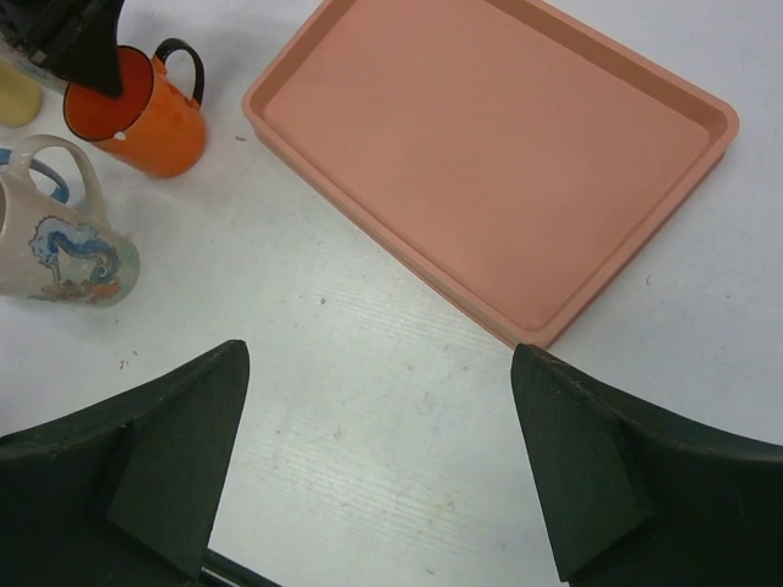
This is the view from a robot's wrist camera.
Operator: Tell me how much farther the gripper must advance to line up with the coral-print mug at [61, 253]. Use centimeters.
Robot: About 17.7 centimeters along the axis.
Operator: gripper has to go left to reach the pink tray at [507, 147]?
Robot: no
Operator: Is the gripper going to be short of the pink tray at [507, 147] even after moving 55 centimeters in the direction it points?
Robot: no
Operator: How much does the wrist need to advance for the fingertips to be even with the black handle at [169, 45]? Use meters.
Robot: Close to 0.357 meters.
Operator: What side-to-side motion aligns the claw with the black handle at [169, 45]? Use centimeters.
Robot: From here, 19.2 centimeters left.
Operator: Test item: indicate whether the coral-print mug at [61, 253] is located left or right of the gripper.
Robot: I'm going with left.
